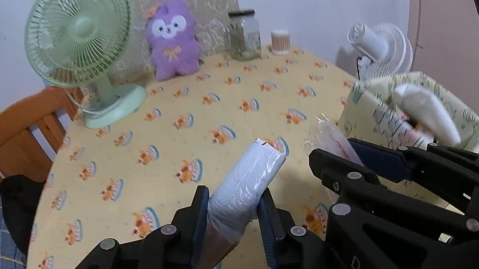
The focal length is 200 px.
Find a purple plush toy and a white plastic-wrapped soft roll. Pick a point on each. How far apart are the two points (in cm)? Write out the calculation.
Purple plush toy: pixel (176, 50), depth ≈ 46.5 cm
White plastic-wrapped soft roll: pixel (233, 202), depth ≈ 10.9 cm
Offset across the image ≈ 29.3 cm
Depth offset = 46.5 - 10.9 = 35.6 cm
Total distance = sqrt(offset across the image^2 + depth offset^2) = sqrt(29.3^2 + 35.6^2) = 46.1 cm
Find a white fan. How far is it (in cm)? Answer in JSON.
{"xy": [387, 49], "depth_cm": 54.8}
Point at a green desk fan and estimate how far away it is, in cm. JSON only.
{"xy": [79, 23], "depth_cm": 21.6}
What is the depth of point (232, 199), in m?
0.11
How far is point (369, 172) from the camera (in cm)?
8.1
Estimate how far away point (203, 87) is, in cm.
43.6
